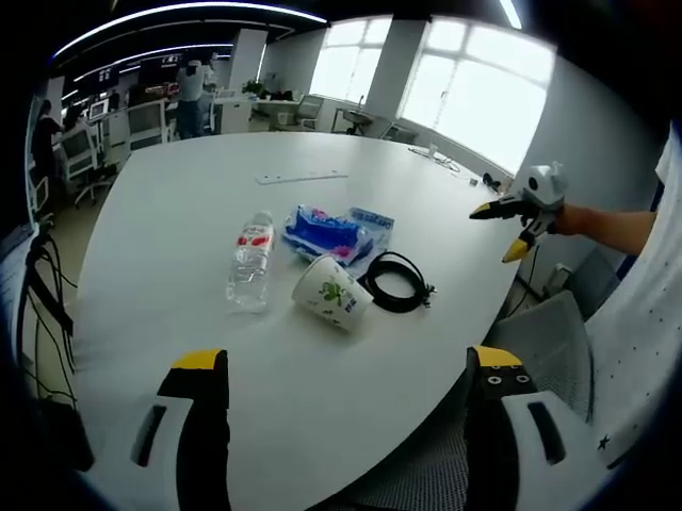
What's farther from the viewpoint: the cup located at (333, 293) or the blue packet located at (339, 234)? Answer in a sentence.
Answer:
My answer is the blue packet.
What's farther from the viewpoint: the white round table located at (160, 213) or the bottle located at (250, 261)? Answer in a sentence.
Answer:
My answer is the white round table.
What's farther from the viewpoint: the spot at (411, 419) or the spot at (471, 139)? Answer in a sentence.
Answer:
My answer is the spot at (471, 139).
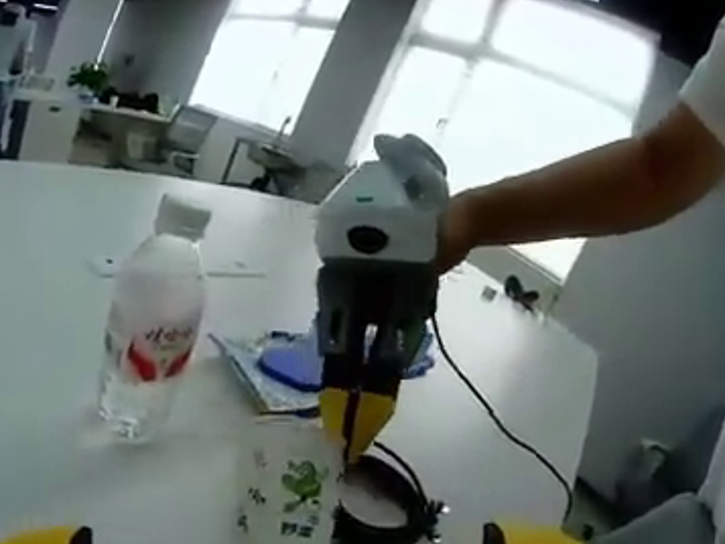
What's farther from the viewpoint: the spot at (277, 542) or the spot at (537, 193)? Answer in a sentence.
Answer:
My answer is the spot at (537, 193).
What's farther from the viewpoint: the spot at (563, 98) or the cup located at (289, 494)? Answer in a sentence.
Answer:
My answer is the spot at (563, 98).
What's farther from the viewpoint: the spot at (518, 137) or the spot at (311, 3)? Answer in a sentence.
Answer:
My answer is the spot at (311, 3).
